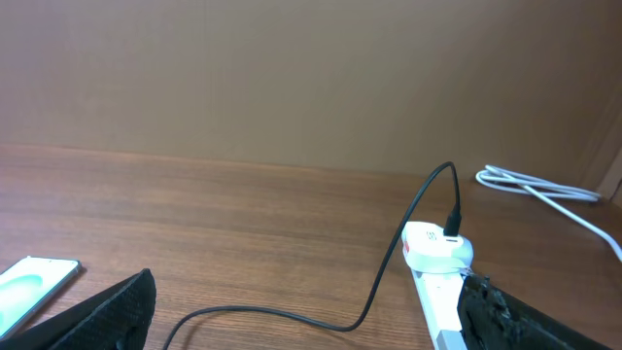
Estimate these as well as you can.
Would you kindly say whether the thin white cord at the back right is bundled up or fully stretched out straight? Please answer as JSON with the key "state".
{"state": "bundled up"}

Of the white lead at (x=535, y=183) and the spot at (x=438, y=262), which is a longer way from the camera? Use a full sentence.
Of the white lead at (x=535, y=183) and the spot at (x=438, y=262), the one sitting further away is the white lead.

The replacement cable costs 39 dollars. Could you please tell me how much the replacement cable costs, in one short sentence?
The replacement cable costs 39 dollars.

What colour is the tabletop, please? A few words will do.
Reddish brown

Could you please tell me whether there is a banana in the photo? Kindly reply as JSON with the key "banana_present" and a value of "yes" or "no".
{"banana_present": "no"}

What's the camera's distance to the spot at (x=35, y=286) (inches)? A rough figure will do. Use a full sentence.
Relative to the camera, the spot at (x=35, y=286) sits at a depth of 12 inches.

